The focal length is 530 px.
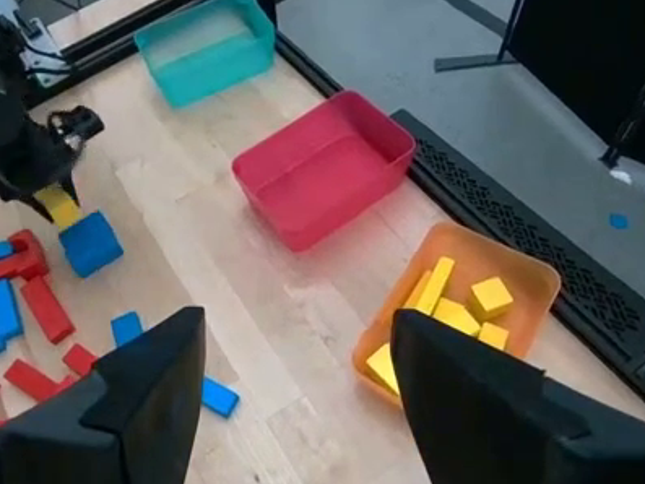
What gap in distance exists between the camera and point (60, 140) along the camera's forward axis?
1.673ft

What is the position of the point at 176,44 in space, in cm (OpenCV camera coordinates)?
(-22.5, -30.4, 78.2)

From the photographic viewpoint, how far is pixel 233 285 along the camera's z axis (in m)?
0.595

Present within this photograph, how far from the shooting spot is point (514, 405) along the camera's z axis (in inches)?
2.80

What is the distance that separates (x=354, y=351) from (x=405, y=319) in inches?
15.90

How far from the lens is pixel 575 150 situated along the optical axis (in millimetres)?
1704

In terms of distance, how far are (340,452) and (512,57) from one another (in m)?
1.747

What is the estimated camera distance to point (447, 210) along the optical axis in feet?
2.038

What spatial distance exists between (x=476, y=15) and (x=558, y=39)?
0.481 metres

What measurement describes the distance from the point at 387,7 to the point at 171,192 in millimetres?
1757

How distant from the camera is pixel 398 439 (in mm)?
504

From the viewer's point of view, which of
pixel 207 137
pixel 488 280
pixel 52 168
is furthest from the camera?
pixel 207 137

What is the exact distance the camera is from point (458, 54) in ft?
6.419

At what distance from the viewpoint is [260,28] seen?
29.94 inches

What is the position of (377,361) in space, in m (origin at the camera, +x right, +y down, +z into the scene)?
(0.050, 0.113, 0.507)

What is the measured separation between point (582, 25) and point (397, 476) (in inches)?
59.19

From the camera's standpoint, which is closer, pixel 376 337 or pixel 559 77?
pixel 376 337

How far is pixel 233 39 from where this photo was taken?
80.9cm

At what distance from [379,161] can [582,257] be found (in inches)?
16.80

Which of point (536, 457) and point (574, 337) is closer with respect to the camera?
point (536, 457)

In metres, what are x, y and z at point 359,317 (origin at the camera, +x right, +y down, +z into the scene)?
(0.037, 0.080, 0.568)

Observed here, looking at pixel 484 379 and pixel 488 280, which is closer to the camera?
pixel 484 379

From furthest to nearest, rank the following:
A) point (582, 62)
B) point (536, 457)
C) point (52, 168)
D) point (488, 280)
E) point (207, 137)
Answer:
point (582, 62)
point (207, 137)
point (488, 280)
point (52, 168)
point (536, 457)
